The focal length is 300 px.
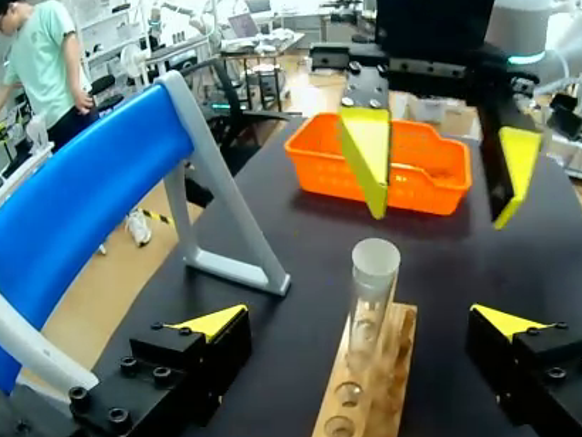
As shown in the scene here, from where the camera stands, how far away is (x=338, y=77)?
3.345m

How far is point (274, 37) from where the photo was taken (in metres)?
1.849

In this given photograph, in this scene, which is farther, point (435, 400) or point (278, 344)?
point (278, 344)

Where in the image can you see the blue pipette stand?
[74, 220]

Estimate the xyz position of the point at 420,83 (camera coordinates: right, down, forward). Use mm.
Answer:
(70, -77, 145)

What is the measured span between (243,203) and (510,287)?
350mm

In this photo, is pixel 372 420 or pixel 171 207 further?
pixel 171 207

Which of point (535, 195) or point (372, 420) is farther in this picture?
point (535, 195)

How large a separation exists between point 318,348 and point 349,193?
25.9cm

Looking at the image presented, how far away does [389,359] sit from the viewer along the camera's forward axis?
0.906 feet

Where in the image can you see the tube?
(371, 287)

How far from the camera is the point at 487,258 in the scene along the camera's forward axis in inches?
14.00

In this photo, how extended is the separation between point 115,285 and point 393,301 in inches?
62.60

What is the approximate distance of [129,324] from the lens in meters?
0.366

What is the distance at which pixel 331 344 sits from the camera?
1.041 feet

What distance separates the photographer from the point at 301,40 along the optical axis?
4689 mm

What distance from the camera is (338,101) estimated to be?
278.0 cm

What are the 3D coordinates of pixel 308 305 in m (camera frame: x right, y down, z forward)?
(0.019, 0.107, 0.359)

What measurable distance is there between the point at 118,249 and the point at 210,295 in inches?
62.68
